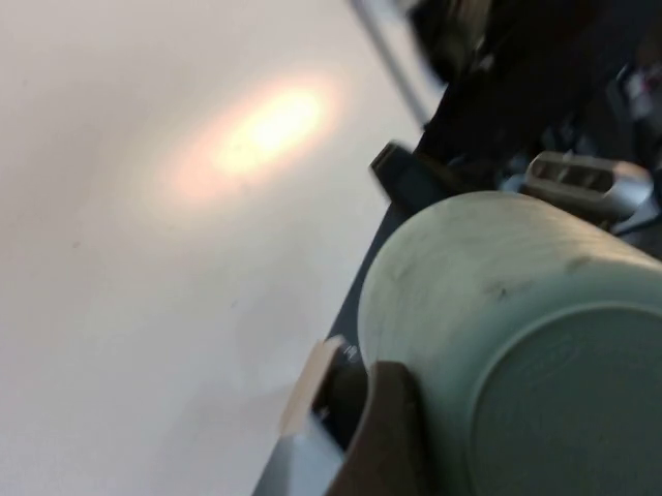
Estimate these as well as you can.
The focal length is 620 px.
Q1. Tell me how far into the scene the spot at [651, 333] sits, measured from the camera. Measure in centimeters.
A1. About 9.2 centimeters.

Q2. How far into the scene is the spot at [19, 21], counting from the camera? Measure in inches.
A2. Estimated at 17.9 inches.

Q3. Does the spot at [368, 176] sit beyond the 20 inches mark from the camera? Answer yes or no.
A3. yes

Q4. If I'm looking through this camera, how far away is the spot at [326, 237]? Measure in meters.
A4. It's 0.675 meters away.

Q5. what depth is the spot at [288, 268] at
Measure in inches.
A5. The depth is 23.5 inches.

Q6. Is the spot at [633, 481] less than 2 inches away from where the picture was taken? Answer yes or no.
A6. no

